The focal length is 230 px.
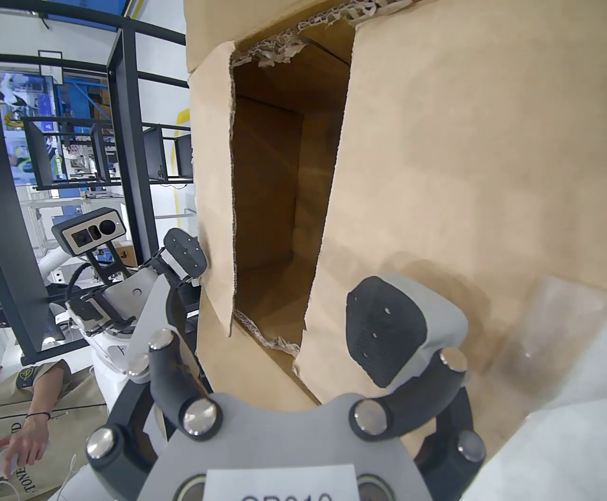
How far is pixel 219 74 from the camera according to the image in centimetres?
16.9

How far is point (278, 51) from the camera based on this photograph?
0.140 metres

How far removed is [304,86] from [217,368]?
315 mm

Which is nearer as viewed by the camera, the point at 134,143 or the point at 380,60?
the point at 380,60

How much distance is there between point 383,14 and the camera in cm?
8.6

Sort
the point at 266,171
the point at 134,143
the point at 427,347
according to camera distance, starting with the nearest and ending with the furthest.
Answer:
the point at 427,347
the point at 266,171
the point at 134,143

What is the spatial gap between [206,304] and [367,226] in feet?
0.803

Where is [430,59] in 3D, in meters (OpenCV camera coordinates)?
(0.049, -0.069, 0.077)

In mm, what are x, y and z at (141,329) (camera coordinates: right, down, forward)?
(-59, 30, 88)

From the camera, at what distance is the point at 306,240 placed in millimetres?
364

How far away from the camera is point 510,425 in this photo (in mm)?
82

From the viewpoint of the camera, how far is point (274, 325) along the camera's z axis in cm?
23.8

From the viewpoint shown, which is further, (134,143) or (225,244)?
(134,143)

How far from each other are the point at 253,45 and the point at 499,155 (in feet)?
0.528

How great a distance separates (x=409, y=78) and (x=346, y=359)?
0.465ft

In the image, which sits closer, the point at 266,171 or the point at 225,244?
the point at 225,244

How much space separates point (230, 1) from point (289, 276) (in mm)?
283

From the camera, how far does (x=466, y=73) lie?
71mm

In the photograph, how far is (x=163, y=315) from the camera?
3.54 inches

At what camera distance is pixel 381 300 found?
84mm

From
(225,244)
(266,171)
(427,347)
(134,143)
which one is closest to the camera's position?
(427,347)

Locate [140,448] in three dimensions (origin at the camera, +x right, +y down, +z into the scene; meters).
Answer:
(-0.045, 0.058, 0.065)

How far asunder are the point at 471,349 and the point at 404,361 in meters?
0.040
